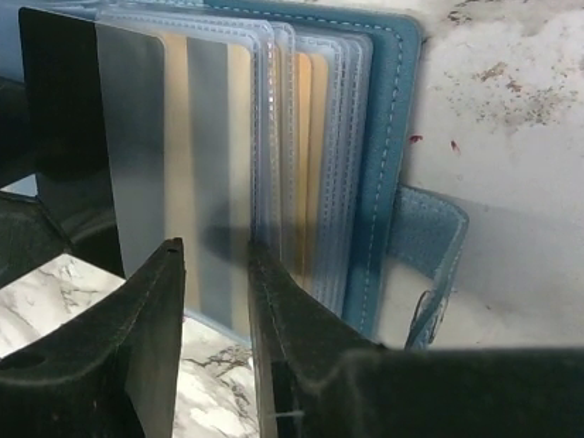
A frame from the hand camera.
the spot at x=382, y=130 vs the spot at x=7, y=311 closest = The spot at x=382, y=130
lens-to-spot at x=157, y=233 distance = 16.4 centimetres
lens-to-spot at x=465, y=341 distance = 15.5 centimetres
true distance the spot at x=406, y=54 to the spot at x=7, y=311 = 25.1 centimetres
depth to the spot at x=409, y=88 = 12.7 centimetres
